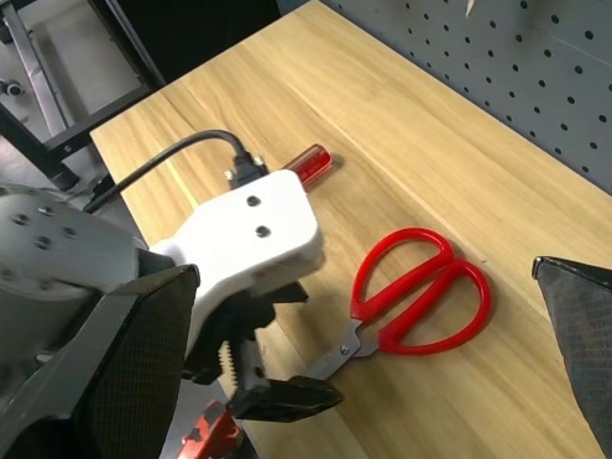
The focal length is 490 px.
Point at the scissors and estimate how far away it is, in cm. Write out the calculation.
Pixel: (444, 266)
Endpoints: (351, 294), (455, 347)
Span in pixels = √((455 − 351)² + (347 − 294)²) = 117 px
Physical span ≈ 7.5 cm
Depth = focal length × physical span ÷ span in pixels = 490 × 7.5 ÷ 117 = 31.4 cm
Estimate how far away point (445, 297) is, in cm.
32.1
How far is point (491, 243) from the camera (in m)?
0.335
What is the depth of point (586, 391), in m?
0.086
